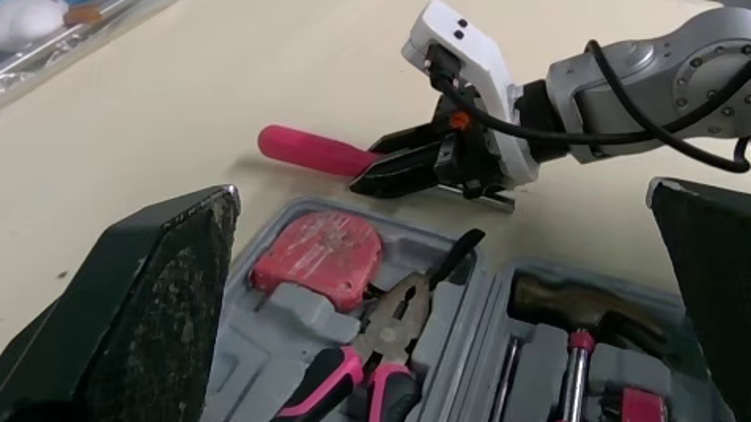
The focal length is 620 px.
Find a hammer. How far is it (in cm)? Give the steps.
Position in the image: (567, 306)
Endpoints: (512, 292), (664, 333)
Span in the image = sqrt((664 - 512)^2 + (333 - 292)^2) = 157 px
Physical span ≈ 7.1 cm
Depth = focal length * physical span / span in the image = 620 * 7.1 / 157 = 28.0 cm
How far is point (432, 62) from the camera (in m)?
0.329
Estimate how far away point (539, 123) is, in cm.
33.9
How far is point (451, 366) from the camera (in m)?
0.265
